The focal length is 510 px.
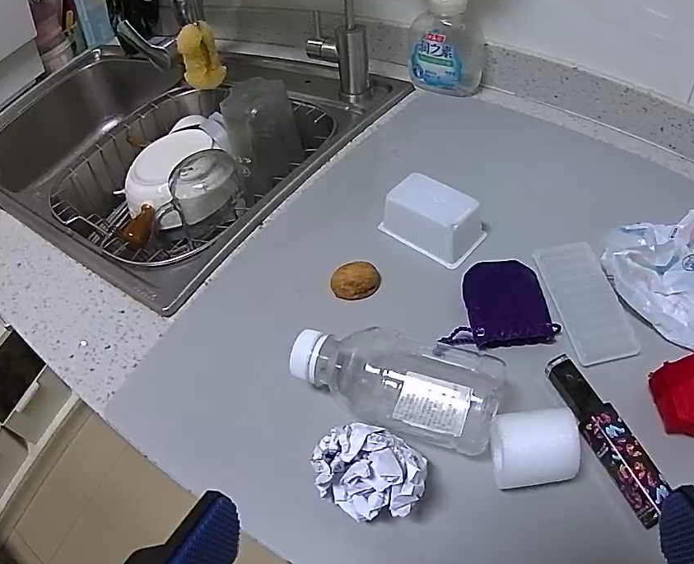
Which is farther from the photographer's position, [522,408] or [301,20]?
[301,20]

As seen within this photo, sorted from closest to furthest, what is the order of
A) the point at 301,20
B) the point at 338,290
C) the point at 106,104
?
1. the point at 338,290
2. the point at 301,20
3. the point at 106,104

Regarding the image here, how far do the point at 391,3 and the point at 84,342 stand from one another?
527mm

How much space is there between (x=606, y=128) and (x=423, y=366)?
384 mm

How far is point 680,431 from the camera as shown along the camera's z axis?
26.7cm

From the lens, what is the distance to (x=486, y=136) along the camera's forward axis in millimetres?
511

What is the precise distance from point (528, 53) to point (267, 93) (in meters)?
0.295

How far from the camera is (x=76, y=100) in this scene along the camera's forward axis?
0.893 metres

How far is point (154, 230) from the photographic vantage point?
0.553 m

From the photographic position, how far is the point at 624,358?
32.1cm

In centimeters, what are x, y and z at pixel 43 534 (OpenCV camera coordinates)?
(-88.4, 63.7, 109.3)

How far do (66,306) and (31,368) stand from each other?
1.096 m

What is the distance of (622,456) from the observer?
0.835 ft

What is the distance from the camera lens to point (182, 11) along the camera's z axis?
615mm

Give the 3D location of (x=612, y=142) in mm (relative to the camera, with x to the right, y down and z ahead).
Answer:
(285, -166, 495)

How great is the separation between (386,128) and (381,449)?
0.379 m

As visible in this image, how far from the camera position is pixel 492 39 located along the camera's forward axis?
54.4 centimetres

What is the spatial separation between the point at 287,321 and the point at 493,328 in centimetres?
15.1

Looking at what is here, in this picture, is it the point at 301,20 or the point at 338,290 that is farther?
the point at 301,20

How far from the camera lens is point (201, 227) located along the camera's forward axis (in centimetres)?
53.6

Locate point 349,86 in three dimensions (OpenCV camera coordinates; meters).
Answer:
(-0.005, -0.234, 0.577)

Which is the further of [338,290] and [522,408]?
[338,290]

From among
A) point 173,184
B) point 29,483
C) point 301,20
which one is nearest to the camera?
point 173,184
